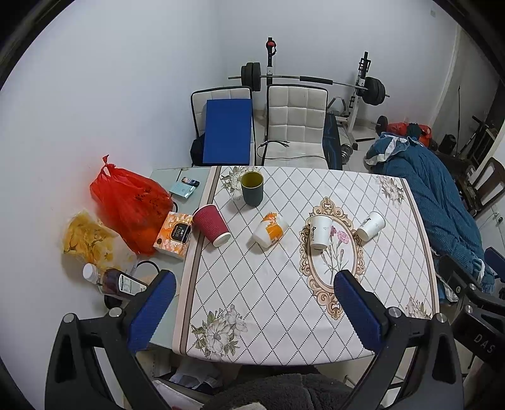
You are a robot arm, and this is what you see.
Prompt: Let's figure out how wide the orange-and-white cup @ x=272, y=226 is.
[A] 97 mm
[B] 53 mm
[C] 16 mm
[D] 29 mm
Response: A

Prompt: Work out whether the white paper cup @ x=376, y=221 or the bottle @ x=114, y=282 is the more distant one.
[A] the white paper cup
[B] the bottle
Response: A

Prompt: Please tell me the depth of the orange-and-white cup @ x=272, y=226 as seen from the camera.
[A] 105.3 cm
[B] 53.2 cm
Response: B

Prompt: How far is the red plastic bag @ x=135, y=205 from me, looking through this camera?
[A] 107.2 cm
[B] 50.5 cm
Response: B

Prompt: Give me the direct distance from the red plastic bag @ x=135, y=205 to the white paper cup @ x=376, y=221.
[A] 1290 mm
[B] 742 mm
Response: B

